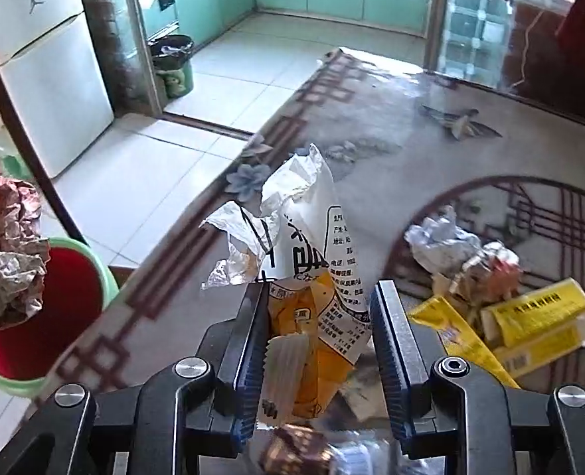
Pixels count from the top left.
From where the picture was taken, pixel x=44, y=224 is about one hundred forty-nine centimetres away.
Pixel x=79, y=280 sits fifty-nine centimetres from the camera.
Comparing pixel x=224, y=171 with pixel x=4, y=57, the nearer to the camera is pixel x=224, y=171.
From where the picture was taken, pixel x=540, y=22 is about eighty-six centimetres away.
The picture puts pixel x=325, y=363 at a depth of eleven centimetres.
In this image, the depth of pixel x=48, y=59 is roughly one hundred thirty-six centimetres.
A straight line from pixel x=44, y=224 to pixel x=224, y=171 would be one hundred thirty-five centimetres long.
